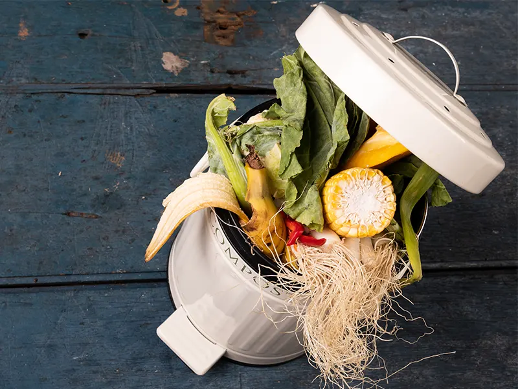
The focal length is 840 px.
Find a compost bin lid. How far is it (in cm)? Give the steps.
Pixel: (403, 96)
Opposite edges: (309, 16), (494, 177)
Size in pixels = sqrt((494 - 309)^2 + (177 - 16)^2) = 245 px
True size: about 16.1 cm
Depth = focal length * true size / size in pixels = 840 * 16.1 / 245 = 55.2 cm
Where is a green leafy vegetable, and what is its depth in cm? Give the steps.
Pixel: (316, 144)
Opposite edges: (307, 224), (321, 70)
Size in pixels = sqrt((321 - 307)^2 + (224 - 70)^2) = 155 px
True size: about 11.4 cm
Depth = focal length * true size / size in pixels = 840 * 11.4 / 155 = 61.8 cm
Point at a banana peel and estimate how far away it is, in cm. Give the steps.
Pixel: (262, 210)
Opposite edges: (250, 146), (272, 257)
Size in pixels = sqrt((272 - 250)^2 + (257 - 146)^2) = 113 px
True size: about 8.1 cm
Depth = focal length * true size / size in pixels = 840 * 8.1 / 113 = 60.2 cm
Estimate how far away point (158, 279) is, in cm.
80.0
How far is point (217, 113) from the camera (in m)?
0.640
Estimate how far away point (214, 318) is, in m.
0.703
